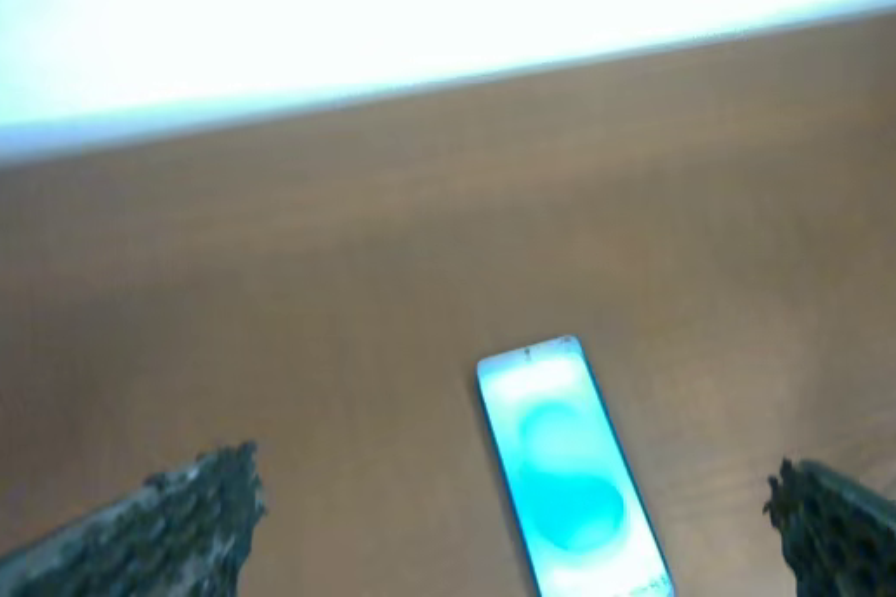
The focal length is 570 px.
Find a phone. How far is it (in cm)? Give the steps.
Location: (592, 551)
Edges: (511, 496), (626, 462)
Apparent size = √((626 - 511)² + (496 - 462)²) = 120 px
Actual size ≈ 7.4 cm
Distance = focal length × actual size / apparent size = 570 × 7.4 / 120 = 35.1 cm
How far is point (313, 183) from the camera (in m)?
0.450
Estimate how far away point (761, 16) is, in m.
0.583
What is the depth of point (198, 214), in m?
0.428
